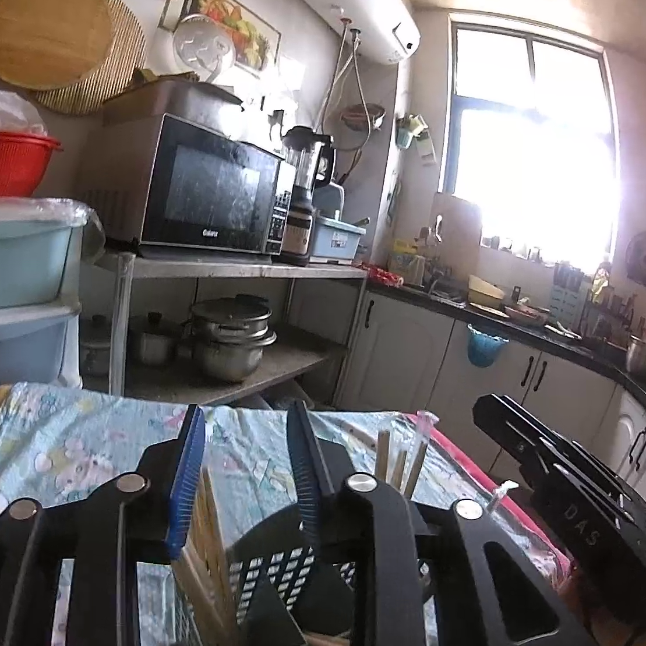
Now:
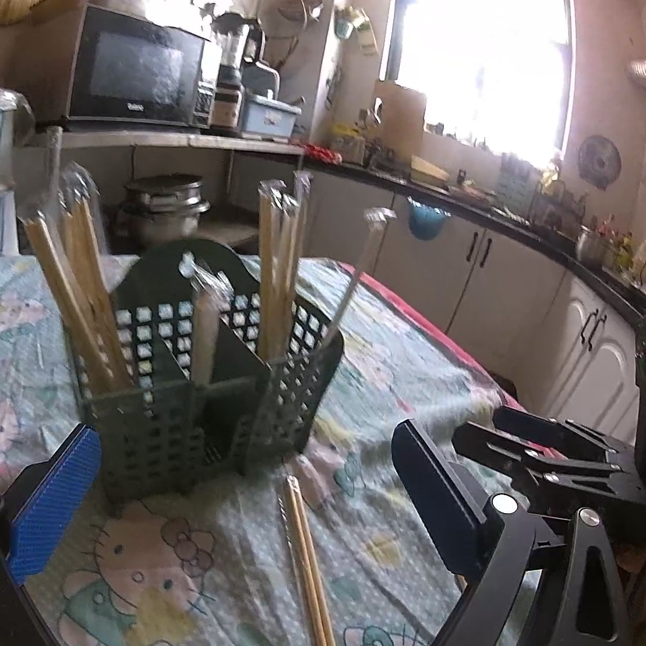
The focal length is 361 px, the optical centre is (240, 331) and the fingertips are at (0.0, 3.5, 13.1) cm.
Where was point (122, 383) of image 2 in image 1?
[233, 641]
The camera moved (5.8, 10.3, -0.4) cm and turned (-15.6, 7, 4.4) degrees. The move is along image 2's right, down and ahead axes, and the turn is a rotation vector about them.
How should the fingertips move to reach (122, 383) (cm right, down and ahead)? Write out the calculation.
In image 1: (233, 641)
Lens distortion: too large to triangulate
Estimated depth ≈ 22.7 cm
Right of the camera ≈ -7.8 cm
Down from the camera ≈ 3.4 cm
From the fingertips = (right, down, depth) - fingertips = (-7.8, 3.4, 22.7) - (0.0, 3.5, 13.1) = (-7.8, -0.1, 9.6) cm
Between the fingers? no
